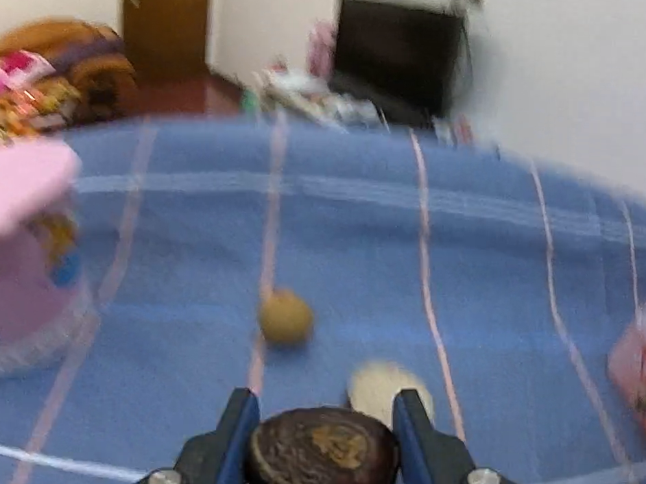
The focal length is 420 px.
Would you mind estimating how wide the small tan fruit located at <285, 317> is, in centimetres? 2.5 centimetres.
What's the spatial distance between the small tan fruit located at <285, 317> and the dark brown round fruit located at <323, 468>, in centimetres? 10.3 centimetres.
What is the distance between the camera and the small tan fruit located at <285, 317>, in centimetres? 19.0 centimetres.
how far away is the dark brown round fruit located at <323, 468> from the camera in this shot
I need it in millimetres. 93 millimetres.
